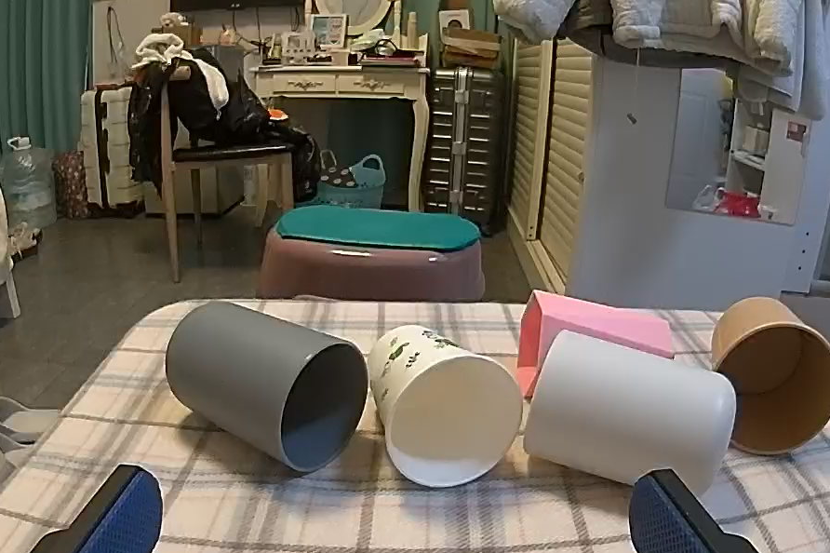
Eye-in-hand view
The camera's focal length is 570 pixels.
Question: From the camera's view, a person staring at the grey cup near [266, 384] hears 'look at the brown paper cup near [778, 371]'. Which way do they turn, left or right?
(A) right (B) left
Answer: A

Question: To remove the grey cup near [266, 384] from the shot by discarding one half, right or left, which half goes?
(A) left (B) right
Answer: A

